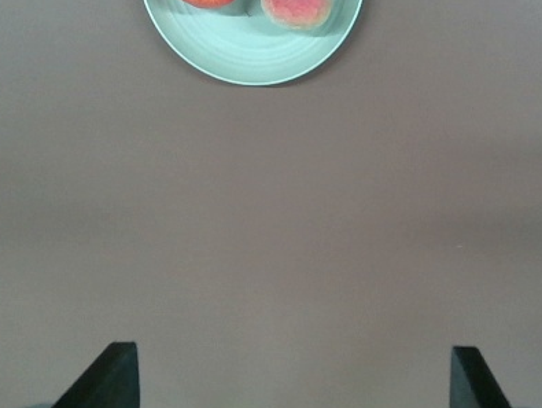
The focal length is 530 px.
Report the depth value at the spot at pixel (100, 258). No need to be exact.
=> 670 millimetres
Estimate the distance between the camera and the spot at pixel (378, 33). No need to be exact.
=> 547 millimetres
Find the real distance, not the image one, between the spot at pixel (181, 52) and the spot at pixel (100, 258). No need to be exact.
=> 273 millimetres
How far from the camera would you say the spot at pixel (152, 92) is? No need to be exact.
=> 594 millimetres
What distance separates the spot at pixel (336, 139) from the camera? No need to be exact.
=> 590 millimetres
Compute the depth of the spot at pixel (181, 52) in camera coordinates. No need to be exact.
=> 553 millimetres
